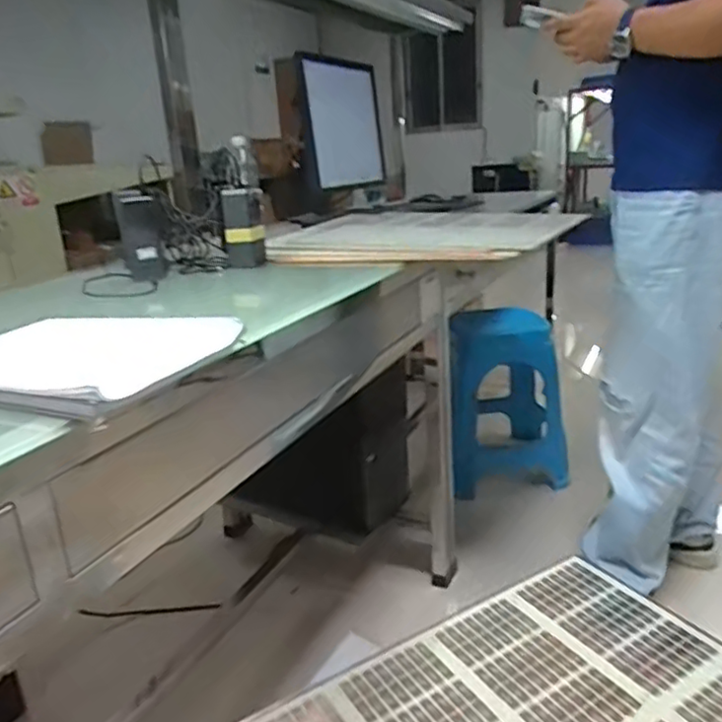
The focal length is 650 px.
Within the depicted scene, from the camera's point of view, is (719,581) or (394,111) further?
(394,111)

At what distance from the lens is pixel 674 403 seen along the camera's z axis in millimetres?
1154

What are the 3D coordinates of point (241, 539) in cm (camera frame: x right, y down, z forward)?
(-30.8, 45.7, 167.6)

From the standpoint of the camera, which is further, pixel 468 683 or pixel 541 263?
pixel 541 263

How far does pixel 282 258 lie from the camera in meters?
1.177

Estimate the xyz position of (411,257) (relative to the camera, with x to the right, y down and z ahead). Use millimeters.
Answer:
(84, -170, 1078)

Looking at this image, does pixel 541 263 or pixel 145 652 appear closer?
pixel 145 652

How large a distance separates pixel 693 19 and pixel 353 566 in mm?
1213

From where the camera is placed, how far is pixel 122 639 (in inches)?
52.39

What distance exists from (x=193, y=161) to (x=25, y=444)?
1215 mm

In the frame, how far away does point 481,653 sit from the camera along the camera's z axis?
0.629 meters

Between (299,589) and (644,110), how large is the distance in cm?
117.3

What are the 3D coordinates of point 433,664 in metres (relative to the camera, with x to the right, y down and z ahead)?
(0.069, 0.288, 0.619)

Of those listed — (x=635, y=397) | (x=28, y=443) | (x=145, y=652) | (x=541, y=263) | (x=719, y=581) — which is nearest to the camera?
(x=28, y=443)

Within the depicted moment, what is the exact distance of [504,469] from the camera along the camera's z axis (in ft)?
5.978

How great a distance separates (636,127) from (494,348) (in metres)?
0.782

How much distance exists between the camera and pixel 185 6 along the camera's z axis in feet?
4.546

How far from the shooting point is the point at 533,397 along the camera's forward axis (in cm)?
205.3

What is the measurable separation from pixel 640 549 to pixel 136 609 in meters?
1.067

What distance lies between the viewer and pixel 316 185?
1713 mm

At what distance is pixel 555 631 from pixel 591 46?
998 mm

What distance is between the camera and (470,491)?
182.6 cm

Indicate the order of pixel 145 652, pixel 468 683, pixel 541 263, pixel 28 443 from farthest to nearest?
pixel 541 263, pixel 145 652, pixel 468 683, pixel 28 443
